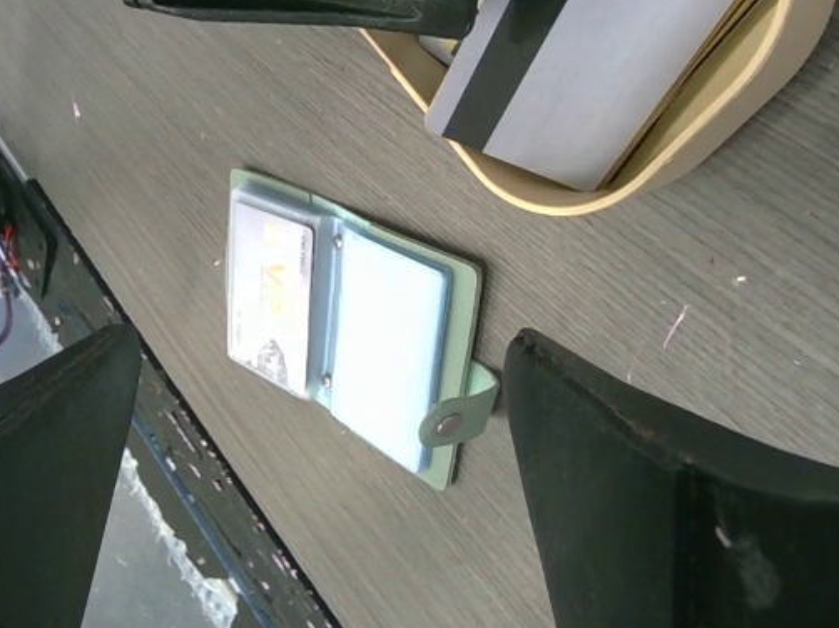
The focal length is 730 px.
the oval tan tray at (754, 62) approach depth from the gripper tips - 2.2 in.
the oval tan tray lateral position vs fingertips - Right 3.9 in.
